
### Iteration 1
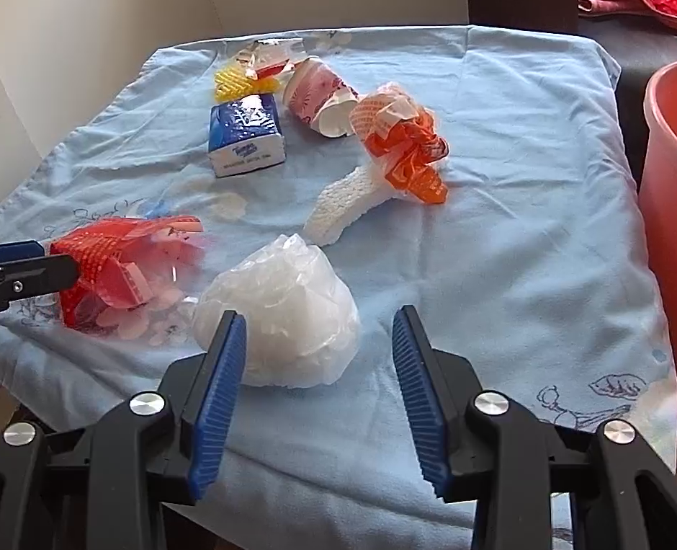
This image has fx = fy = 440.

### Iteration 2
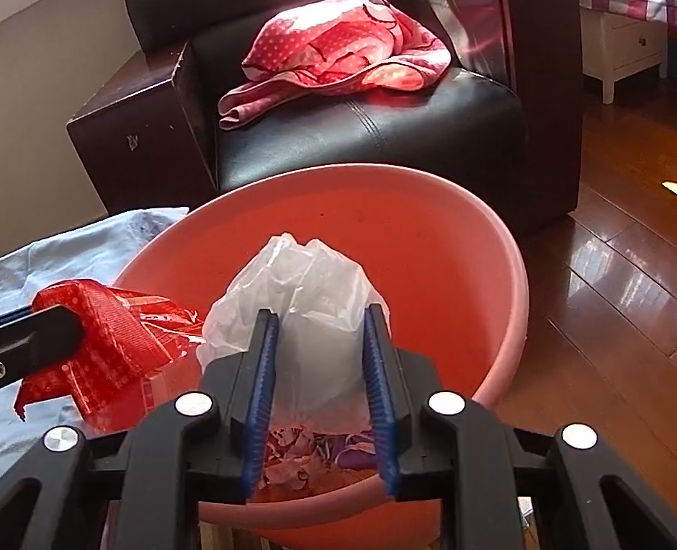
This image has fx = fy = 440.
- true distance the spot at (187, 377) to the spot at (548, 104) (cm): 80.8
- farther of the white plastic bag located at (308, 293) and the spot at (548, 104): spot at (548, 104)
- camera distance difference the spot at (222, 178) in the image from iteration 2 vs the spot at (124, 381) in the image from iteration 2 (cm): 55.8
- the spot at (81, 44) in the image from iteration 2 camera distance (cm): 99.3
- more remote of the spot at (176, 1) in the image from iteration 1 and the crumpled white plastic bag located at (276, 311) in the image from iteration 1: spot at (176, 1) in the image from iteration 1
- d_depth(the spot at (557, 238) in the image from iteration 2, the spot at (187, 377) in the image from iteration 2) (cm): 74.8
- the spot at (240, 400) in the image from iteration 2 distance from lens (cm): 8.7
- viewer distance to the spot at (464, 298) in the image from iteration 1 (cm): 20.5
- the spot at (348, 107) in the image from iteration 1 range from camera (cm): 29.6
